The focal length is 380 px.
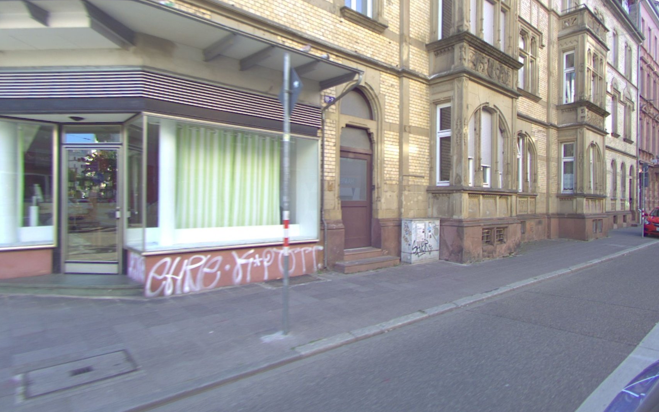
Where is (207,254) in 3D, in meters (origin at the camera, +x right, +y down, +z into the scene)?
(-1.97, 0.75, 6.20)

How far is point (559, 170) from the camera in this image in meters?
16.3

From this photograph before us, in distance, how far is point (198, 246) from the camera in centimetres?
603

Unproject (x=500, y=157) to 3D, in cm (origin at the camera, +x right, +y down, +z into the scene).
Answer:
(484, -133, 1092)

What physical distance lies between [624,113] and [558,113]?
447 inches

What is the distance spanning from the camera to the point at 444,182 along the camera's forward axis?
10163 millimetres

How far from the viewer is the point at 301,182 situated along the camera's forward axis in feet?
26.7

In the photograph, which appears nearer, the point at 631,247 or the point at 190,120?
the point at 190,120

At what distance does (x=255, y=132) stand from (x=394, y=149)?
3.53 m

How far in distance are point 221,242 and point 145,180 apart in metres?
1.52

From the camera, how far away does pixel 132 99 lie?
5.56m

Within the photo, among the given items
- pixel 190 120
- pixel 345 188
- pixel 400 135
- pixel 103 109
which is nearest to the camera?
pixel 103 109

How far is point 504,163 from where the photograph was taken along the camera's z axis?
37.5ft

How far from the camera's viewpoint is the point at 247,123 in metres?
6.57

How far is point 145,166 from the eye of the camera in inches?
217

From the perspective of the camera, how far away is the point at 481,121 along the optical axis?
10213 mm

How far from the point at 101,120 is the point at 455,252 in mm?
8016

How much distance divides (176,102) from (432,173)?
6708 mm

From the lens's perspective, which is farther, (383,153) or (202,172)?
(383,153)

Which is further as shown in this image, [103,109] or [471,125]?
[471,125]

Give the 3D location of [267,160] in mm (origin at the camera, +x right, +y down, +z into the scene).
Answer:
(-1241, -883, 7668)

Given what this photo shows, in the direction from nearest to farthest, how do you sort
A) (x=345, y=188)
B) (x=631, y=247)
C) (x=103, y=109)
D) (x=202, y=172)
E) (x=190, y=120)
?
(x=103, y=109)
(x=190, y=120)
(x=202, y=172)
(x=345, y=188)
(x=631, y=247)

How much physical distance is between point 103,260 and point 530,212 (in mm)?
14072
